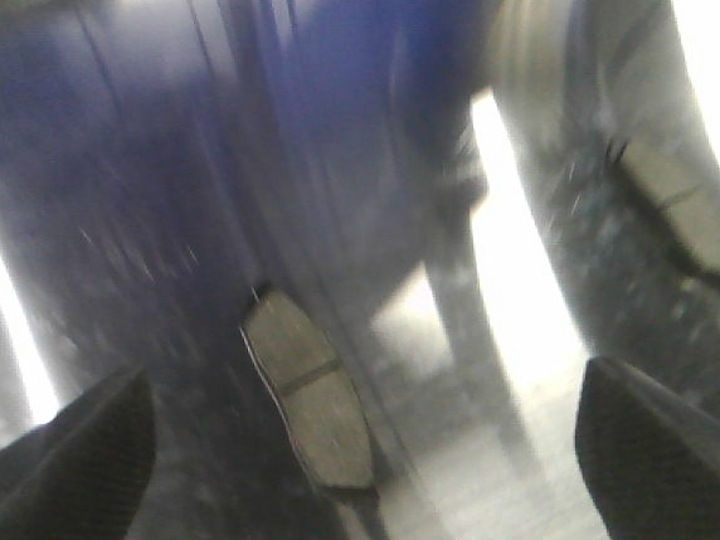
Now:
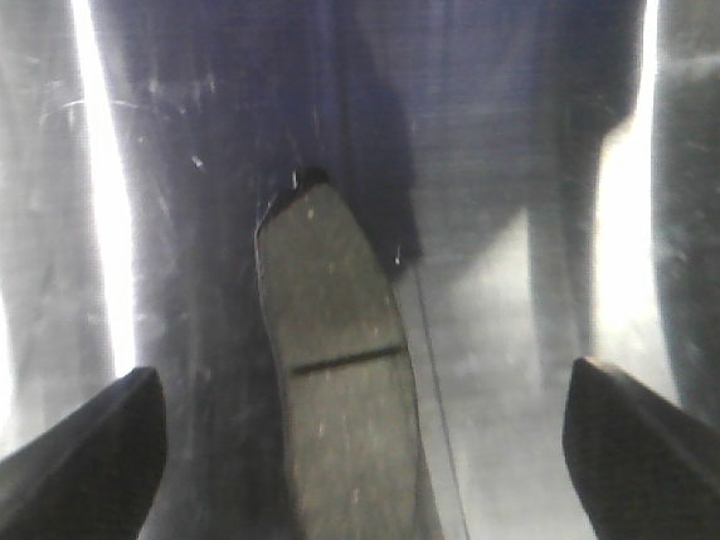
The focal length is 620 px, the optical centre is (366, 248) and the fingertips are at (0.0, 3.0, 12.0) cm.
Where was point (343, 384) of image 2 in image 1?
[313, 389]
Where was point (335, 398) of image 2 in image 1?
[310, 398]
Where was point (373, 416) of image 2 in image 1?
[334, 401]
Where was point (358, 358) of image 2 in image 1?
[317, 374]
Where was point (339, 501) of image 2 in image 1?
[327, 447]
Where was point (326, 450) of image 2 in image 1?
[312, 425]
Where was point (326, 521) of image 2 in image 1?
[323, 460]
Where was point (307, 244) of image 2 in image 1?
[274, 326]
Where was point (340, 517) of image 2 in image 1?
[330, 456]
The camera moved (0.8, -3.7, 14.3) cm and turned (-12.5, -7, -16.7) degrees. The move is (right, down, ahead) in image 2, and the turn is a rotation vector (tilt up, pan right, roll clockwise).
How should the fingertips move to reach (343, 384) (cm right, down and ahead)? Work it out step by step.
In image 1: (313, 389)
Lens distortion: small
With the camera's turn undone = (313, 389) rotated by (12.5, 7, 16.7) degrees = (371, 243)
Parallax in y = 243 - 384 = -141 px
Pixels from centre = 243 - 248 = -5 px
Depth = (focal length * move down - pixels from centre * move ahead) / parallax = (620 * (-3.7) - (-5) * 14.3) / (-141) = (-2294 - (-71.5)) / (-141) = -2222.5 / (-141) = 15.8 cm
Right of the camera = (x - centre x) * depth / focal length = (343 - 366) * 15.8 / 620 = -0.6 cm
Down from the camera = (y - centre y) * depth / focal length = (384 - 248) * 15.8 / 620 = 3.5 cm
From the fingertips = (right, down, depth) - fingertips = (-0.6, 3.5, 15.8) - (0.0, 3.0, 12.0) = (-0.6, 0.5, 3.8) cm
Between the fingers? no
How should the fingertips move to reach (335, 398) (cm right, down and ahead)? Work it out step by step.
In image 1: (310, 398)
Lens distortion: small
With the camera's turn undone = (310, 398) rotated by (12.5, 7, 16.7) degrees = (365, 250)
Parallax in y = 250 - 398 = -148 px
Pixels from centre = 250 - 248 = 2 px
Depth = (focal length * move down - pixels from centre * move ahead) / parallax = (620 * (-3.7) - 2 * 14.3) / (-148) = (-2294 - 28.6) / (-148) = -2322.6 / (-148) = 15.7 cm
Right of the camera = (x - centre x) * depth / focal length = (335 - 366) * 15.7 / 620 = -0.8 cm
Down from the camera = (y - centre y) * depth / focal length = (398 - 248) * 15.7 / 620 = 3.8 cm
From the fingertips = (right, down, depth) - fingertips = (-0.8, 3.8, 15.7) - (0.0, 3.0, 12.0) = (-0.8, 0.8, 3.7) cm
Between the fingers? no
